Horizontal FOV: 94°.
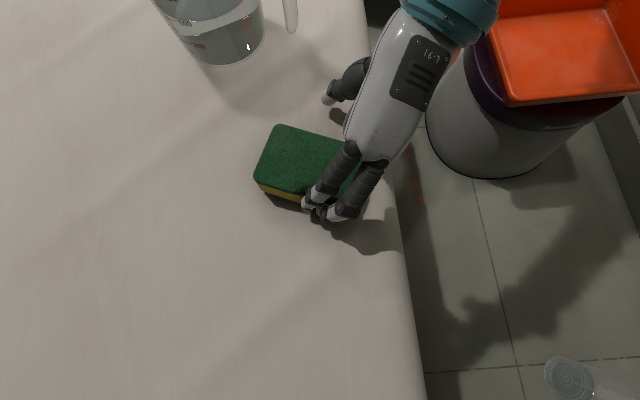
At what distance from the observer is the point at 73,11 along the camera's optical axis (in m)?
0.40

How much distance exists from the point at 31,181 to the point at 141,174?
12.4 centimetres

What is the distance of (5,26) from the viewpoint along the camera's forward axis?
1.280 ft

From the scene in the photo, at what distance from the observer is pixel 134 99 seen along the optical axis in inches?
13.80

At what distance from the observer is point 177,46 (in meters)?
0.37

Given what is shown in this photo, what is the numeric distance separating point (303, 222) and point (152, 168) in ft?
0.58

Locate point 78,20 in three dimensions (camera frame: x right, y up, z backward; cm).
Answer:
(-31.7, 23.5, -39.0)

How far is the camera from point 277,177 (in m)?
0.28

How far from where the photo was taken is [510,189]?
0.76m

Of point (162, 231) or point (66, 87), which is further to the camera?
point (66, 87)

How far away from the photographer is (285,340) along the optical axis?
0.27 meters

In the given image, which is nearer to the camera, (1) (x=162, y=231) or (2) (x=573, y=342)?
(1) (x=162, y=231)

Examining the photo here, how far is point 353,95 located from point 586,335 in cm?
80.2

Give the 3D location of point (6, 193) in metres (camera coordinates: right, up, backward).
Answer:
(-0.341, 0.007, -0.324)

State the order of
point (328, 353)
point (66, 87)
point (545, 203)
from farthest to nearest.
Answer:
1. point (545, 203)
2. point (66, 87)
3. point (328, 353)

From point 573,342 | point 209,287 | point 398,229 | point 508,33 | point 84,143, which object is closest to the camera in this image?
point 209,287

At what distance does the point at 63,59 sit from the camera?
0.37 meters

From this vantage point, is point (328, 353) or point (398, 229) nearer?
point (328, 353)

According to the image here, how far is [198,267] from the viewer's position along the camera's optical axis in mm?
291

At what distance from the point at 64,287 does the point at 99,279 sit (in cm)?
3.8

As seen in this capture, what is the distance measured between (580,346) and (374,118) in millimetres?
796

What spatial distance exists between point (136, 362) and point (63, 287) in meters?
0.11

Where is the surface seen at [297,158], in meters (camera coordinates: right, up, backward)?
(-0.021, 0.039, -0.282)
